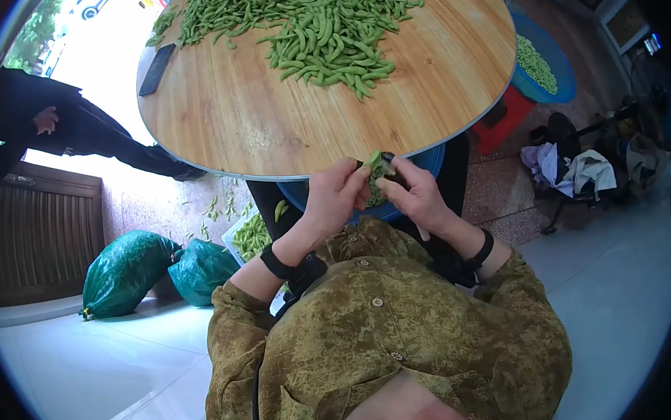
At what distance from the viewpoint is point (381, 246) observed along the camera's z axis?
1.346 ft

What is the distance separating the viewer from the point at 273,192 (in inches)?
21.34

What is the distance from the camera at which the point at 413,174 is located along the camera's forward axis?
0.298m

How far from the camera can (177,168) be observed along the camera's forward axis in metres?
1.113

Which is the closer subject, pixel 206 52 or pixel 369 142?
pixel 369 142

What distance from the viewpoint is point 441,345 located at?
179mm

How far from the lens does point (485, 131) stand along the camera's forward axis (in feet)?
3.220

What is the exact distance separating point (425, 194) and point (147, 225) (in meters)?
1.765

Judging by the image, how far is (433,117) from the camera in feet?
1.173

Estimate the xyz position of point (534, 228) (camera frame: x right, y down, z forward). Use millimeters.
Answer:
(1196, 129, 1038)

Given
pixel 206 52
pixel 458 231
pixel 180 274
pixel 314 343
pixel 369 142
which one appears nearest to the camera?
pixel 314 343

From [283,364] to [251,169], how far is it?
309mm

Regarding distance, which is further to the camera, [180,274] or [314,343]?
[180,274]

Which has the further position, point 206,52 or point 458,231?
point 206,52

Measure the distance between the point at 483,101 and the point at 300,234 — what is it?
40.9cm

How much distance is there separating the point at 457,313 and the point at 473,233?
0.152 metres

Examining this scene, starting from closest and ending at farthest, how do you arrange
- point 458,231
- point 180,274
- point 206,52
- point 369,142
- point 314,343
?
point 314,343 < point 458,231 < point 369,142 < point 206,52 < point 180,274

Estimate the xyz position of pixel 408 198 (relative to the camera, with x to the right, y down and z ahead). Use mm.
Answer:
(96, -14, 297)

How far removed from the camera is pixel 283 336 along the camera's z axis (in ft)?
0.675

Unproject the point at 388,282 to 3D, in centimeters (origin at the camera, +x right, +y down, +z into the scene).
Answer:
(6.5, 8.8, 27.3)

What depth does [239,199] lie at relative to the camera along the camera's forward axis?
47.50 inches

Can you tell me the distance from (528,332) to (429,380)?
138 millimetres

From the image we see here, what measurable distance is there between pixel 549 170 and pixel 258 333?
49.25 inches
